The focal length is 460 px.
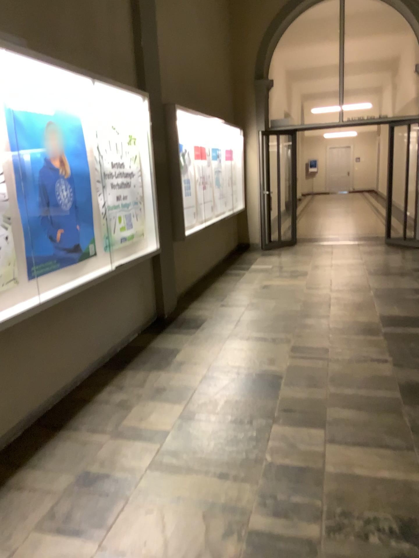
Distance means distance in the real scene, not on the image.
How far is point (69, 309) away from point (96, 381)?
0.58 meters

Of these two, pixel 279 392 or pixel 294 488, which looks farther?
pixel 279 392

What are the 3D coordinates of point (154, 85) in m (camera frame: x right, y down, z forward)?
(-0.53, -1.86, 4.57)

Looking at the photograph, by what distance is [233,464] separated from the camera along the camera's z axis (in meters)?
2.37

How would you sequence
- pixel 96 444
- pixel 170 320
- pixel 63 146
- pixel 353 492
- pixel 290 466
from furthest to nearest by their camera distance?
pixel 170 320
pixel 63 146
pixel 96 444
pixel 290 466
pixel 353 492

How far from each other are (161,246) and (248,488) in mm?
2873

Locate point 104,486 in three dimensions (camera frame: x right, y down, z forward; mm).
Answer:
(-506, 1040, 2252)

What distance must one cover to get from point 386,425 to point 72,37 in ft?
10.9

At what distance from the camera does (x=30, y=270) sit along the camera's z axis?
2.81 metres

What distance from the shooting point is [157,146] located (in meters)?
4.61

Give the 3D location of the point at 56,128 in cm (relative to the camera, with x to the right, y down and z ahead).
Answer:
(-100, -95, 305)

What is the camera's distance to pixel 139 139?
4.28 meters

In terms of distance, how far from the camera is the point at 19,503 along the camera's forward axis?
7.07ft

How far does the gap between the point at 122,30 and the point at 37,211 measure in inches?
85.0

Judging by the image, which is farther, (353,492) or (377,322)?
(377,322)

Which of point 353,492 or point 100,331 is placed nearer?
point 353,492

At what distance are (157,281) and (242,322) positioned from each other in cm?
96

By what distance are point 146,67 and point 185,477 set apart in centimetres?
372

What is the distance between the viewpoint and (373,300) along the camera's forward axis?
491 cm

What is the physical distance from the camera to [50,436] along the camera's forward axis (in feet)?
8.83

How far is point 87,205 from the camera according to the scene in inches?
135

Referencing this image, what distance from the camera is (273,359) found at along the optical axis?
142 inches

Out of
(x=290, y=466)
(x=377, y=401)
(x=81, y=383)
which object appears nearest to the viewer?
(x=290, y=466)
